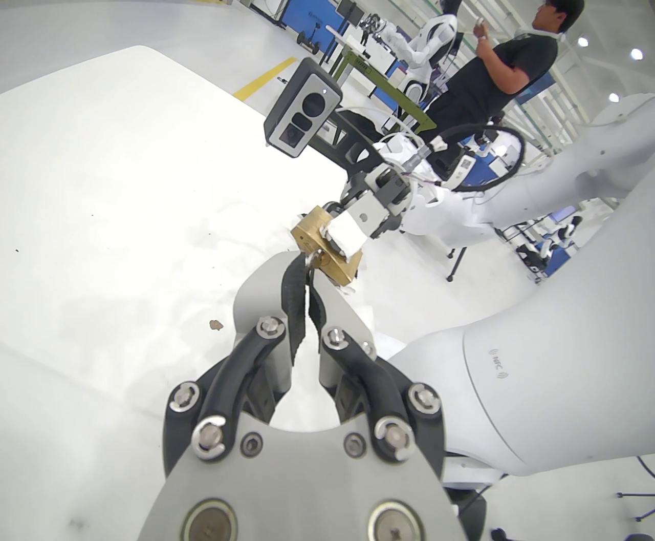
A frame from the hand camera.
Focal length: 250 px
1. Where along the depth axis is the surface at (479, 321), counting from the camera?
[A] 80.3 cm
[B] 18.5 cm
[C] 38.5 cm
C
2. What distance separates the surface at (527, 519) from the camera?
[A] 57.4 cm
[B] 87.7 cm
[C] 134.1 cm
C
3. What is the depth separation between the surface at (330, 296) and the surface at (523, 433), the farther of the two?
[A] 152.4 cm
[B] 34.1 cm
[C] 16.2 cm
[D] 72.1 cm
C
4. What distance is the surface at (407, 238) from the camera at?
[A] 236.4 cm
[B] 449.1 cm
A
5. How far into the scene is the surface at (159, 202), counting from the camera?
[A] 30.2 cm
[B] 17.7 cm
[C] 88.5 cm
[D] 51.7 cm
A
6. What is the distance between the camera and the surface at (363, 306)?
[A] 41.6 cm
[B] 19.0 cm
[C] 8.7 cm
A
